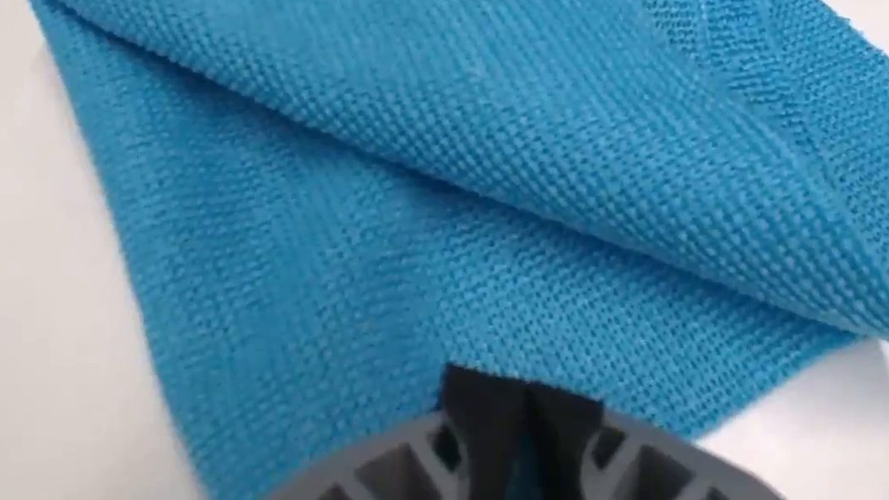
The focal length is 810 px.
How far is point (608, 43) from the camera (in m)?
0.14
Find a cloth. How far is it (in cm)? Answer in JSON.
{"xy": [417, 104], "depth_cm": 12.9}
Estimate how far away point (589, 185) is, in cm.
12.3
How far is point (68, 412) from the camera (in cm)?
12.1
